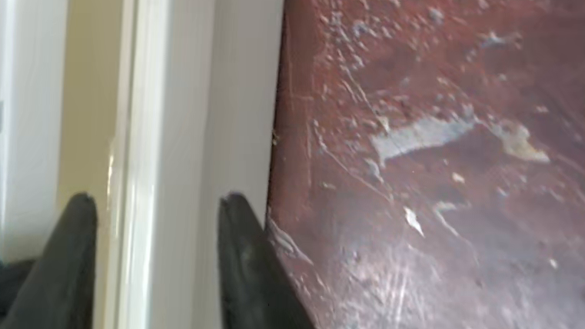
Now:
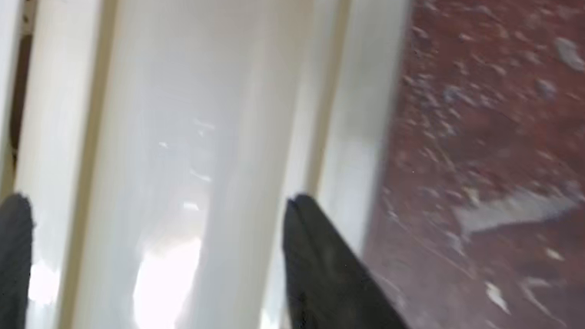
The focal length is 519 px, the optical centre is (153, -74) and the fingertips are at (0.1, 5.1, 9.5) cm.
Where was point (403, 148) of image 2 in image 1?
[326, 82]
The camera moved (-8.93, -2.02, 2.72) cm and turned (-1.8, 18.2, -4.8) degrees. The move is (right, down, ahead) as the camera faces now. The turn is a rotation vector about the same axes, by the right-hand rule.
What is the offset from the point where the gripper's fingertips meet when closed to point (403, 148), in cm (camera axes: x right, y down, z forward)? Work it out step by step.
Match in image 1: (326, 82)
Lens distortion: small
Corrected for the turn = (326, 82) rotated by (1.8, -18.2, 4.8) degrees = (143, 64)
Disparity in x = 143 - 403 = -260 px
Pixels from centre = 143 - 153 = -10 px
Depth = (focal length * move right - pixels from centre * move ahead) / disparity = (519 * (-8.93) - (-10) * 2.72) / (-260) = (-4634.67 - (-27.2)) / (-260) = -4607.47 / (-260) = 17.7 cm
Right of the camera ≈ 8.6 cm
Down from the camera ≈ 7.1 cm
Offset = (right, down, depth) - fingertips = (8.6, 7.1, 17.7) - (0.1, 5.1, 9.5) = (8.5, 2.0, 8.2) cm
Is that point where the fingertips would close? no
